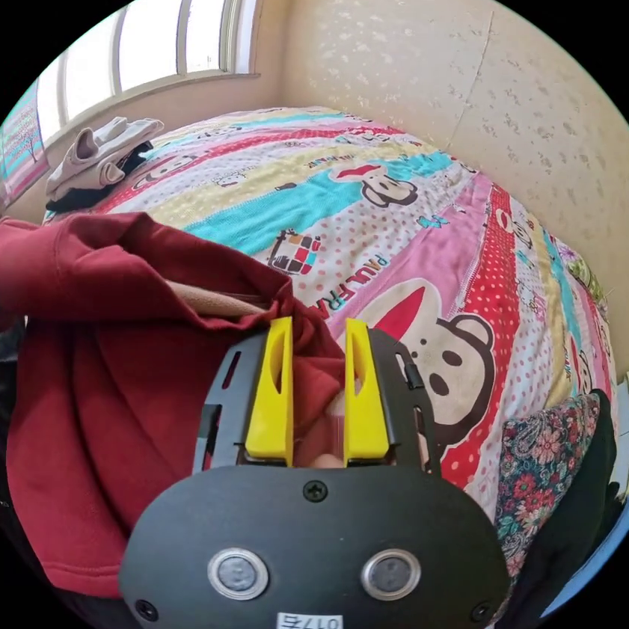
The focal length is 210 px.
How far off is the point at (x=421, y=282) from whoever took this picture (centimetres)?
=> Roughly 27.3 cm.
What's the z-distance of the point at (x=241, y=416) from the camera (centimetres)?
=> Approximately 6.6 cm.
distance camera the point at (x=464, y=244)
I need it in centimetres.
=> About 33.6 cm.
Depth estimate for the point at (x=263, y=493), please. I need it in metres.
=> About 0.040 m from the camera.
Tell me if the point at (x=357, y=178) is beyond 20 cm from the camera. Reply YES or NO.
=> YES
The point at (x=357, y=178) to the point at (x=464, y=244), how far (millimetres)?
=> My estimate is 257 mm.
